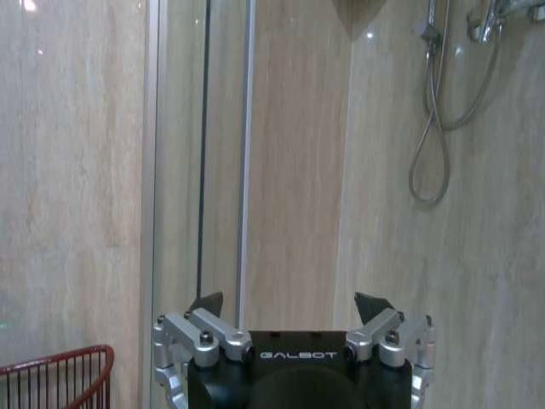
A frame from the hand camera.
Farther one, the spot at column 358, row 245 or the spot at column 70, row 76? The spot at column 358, row 245.
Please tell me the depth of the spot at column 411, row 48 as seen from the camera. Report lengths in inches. Approx. 40.9in.
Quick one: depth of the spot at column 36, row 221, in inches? Approx. 26.5in.
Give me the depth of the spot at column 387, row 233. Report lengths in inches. Approx. 43.5in.
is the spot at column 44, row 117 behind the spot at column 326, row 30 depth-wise No.
